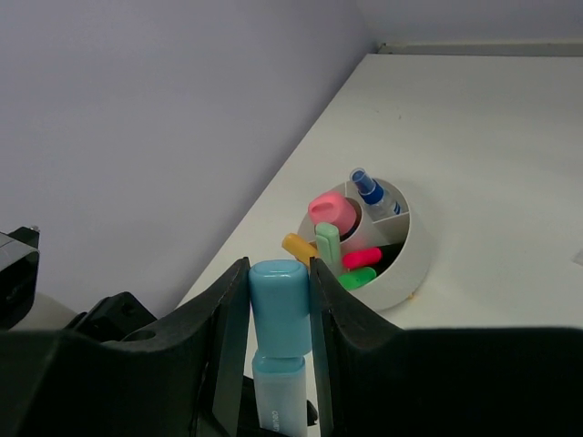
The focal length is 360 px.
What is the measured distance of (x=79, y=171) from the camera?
1.716ft

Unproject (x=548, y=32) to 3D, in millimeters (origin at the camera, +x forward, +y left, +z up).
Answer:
(507, -364, 269)

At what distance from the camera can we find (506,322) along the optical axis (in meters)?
0.355

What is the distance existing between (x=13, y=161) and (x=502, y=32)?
0.735 metres

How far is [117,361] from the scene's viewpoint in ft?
0.135

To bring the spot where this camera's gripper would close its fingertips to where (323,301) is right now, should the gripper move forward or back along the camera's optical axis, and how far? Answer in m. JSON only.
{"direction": "back", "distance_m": 0.052}

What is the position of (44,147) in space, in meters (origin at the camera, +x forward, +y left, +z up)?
(0.488, 0.342, 0.102)

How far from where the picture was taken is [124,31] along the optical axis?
19.43 inches

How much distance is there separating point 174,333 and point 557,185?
1.481 feet

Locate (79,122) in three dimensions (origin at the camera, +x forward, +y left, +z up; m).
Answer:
(0.501, 0.301, 0.139)

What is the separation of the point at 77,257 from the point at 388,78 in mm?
607

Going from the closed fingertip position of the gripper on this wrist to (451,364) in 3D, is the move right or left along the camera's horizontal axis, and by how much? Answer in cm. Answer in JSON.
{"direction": "right", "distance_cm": 1.9}

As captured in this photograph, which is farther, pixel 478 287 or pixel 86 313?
pixel 478 287

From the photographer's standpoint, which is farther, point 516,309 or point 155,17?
point 155,17

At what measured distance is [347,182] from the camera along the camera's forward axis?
17.68 inches

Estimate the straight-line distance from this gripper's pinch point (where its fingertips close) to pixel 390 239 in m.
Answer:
0.270

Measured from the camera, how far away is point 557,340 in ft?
0.109

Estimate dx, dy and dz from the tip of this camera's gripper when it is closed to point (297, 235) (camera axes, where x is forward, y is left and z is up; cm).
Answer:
(28.0, -1.0, 0.2)

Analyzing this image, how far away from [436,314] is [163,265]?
469 millimetres

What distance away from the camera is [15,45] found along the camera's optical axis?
1.433 ft

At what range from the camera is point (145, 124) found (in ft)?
1.807

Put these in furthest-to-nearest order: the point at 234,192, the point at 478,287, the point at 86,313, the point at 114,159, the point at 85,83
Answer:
the point at 234,192 → the point at 114,159 → the point at 85,83 → the point at 478,287 → the point at 86,313

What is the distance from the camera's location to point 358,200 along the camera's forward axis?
391 mm

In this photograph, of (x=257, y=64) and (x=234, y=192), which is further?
(x=234, y=192)

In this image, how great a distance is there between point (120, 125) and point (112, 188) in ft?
0.325

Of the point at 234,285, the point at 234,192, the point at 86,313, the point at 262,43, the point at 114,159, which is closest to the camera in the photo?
the point at 234,285

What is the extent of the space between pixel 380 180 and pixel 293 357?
30.6 centimetres
